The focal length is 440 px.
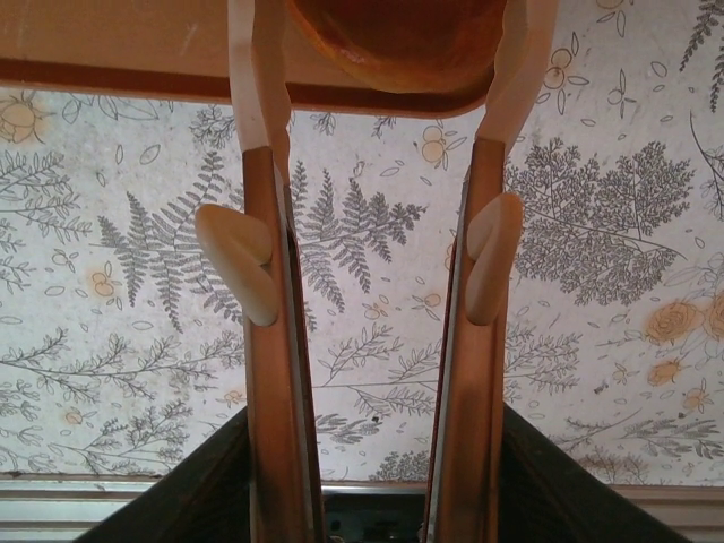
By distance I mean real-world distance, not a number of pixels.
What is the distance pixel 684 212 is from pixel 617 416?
14.2 cm

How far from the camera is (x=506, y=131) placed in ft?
0.291

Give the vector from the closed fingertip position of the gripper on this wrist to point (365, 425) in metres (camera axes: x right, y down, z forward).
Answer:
(-0.001, 0.063, 0.182)

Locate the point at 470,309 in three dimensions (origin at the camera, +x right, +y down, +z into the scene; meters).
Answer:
(0.018, 0.006, 0.076)

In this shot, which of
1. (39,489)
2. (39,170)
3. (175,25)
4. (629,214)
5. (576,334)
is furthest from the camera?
(39,489)

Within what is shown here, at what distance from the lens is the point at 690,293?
0.820ft

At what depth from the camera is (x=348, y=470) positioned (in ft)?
0.967

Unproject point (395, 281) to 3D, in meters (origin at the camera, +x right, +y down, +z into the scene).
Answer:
(0.017, 0.003, 0.233)

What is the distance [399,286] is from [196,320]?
0.110 metres

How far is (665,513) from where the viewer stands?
33.1 centimetres

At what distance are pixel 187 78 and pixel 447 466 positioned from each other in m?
0.177

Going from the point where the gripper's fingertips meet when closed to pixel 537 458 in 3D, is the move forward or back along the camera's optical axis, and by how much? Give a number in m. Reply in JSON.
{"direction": "back", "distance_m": 0.026}

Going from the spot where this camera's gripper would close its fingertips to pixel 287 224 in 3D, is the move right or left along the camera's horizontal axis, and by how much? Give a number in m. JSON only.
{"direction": "left", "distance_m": 0.017}

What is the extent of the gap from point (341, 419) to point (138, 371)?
0.398 ft

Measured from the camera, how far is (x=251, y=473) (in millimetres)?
76

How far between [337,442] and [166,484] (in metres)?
0.235

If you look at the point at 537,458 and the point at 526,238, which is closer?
the point at 537,458

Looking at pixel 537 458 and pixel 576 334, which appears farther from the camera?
pixel 576 334

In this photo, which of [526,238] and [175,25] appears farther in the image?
[526,238]

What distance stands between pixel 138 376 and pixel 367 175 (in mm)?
171

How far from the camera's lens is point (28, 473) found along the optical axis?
10.85 inches

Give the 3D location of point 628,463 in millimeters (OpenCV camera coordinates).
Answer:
(190, 135, 313)

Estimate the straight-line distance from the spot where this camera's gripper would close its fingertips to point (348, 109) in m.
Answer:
0.130

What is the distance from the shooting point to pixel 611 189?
21.8 cm

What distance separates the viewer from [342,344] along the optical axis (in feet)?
0.816

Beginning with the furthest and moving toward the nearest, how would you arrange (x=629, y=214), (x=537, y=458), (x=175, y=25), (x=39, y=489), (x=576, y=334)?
(x=39, y=489) → (x=576, y=334) → (x=629, y=214) → (x=175, y=25) → (x=537, y=458)

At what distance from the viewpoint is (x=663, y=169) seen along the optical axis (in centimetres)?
21.5
